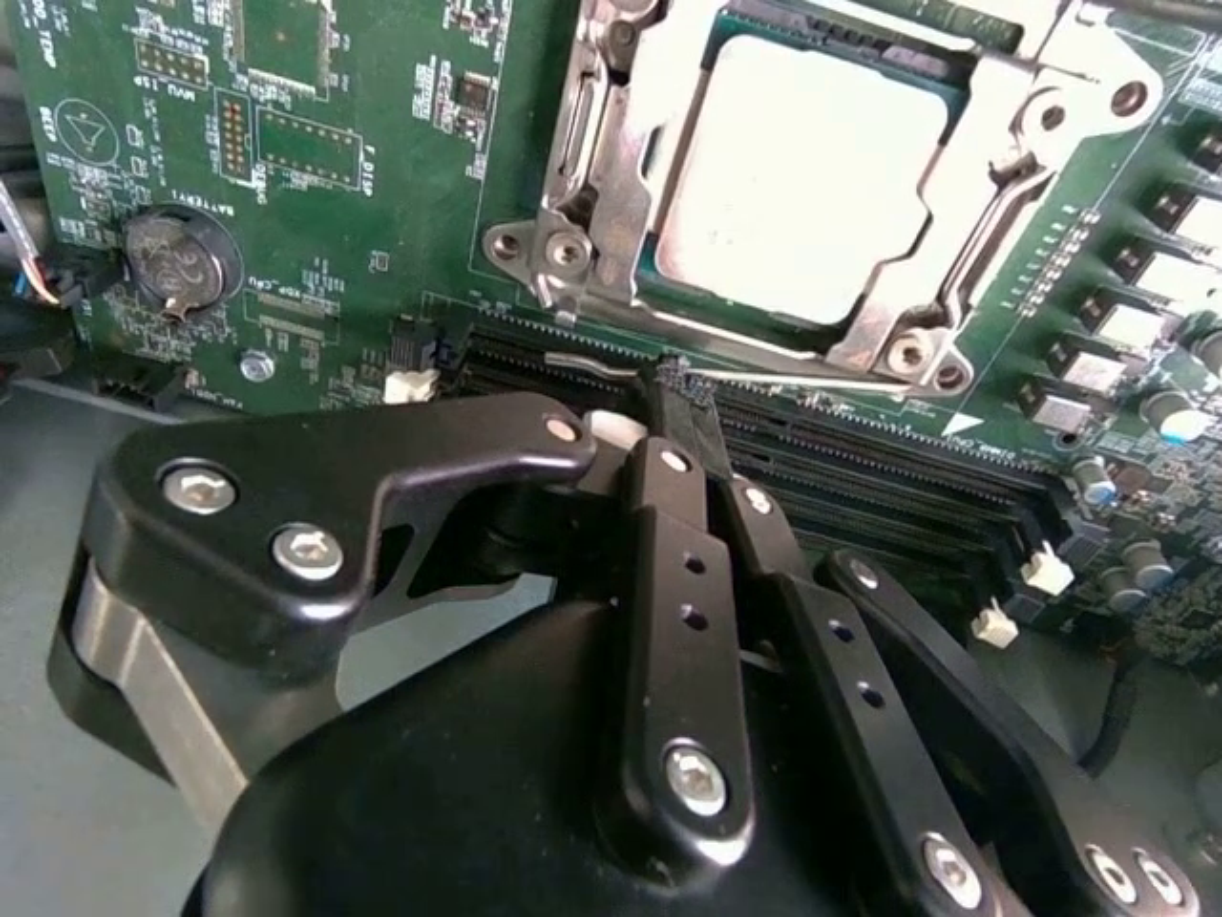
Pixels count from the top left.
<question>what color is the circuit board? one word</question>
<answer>green</answer>
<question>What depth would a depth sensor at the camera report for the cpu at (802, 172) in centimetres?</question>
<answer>~12.7 cm</answer>
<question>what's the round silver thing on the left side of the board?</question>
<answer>it's a coin cell battery.</answer>
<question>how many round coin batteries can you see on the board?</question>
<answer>there is one coin battery.</answer>
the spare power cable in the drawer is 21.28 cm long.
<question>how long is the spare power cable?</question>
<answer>21.28 cm</answer>
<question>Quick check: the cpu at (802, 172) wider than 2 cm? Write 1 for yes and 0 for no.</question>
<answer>1</answer>
